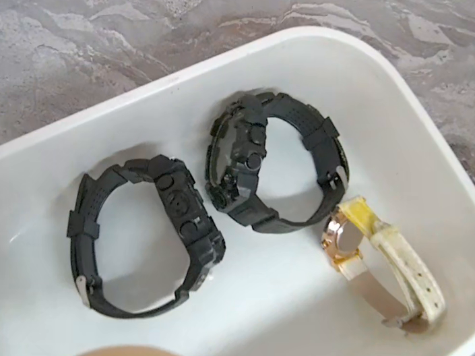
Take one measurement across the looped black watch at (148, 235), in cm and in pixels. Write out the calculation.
Actual span ≈ 6.9 cm
Edges: (71, 261), (209, 216)
Span in the image = √((209 - 71)² + (261 - 216)²) = 145 px
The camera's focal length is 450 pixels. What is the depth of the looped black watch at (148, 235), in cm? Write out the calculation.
Distance = focal length · actual span / span in the image = 450 · 6.9 / 145 = 21.4 cm
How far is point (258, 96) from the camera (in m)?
0.242
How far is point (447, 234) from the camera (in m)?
0.222
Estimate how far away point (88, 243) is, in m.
0.226
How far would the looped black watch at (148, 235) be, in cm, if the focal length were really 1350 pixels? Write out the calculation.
Distance = focal length · actual span / span in the image = 1350 · 6.9 / 145 = 64.2 cm
